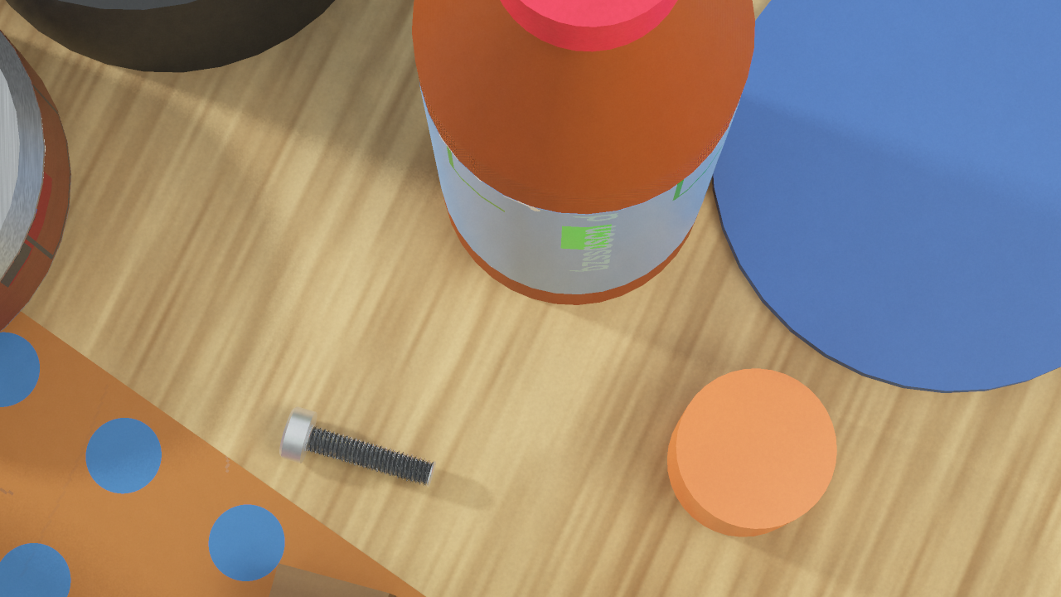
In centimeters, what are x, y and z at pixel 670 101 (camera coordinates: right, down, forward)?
(2.2, -3.1, 34.7)

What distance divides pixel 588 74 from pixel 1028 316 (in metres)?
0.172

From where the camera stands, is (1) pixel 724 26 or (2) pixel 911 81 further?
(2) pixel 911 81

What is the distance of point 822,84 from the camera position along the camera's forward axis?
1.573 ft

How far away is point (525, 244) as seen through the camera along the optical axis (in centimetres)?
41.4

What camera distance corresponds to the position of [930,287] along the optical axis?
47.2 cm

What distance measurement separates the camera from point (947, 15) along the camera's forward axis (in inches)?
18.97

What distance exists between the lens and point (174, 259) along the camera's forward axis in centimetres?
47.8

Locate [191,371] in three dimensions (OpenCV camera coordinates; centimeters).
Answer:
(-7.3, 1.6, 47.4)

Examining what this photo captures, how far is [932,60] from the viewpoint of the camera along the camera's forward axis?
1.575 ft

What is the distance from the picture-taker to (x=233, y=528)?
46.8 cm

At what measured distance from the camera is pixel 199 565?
467 mm

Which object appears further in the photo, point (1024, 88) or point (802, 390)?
point (1024, 88)

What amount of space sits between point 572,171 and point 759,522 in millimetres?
112

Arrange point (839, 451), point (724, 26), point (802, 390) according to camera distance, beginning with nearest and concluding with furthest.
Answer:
point (724, 26), point (802, 390), point (839, 451)

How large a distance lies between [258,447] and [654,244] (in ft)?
0.337

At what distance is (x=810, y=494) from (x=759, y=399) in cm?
2.1

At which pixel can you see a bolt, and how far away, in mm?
(348,449), 463 mm
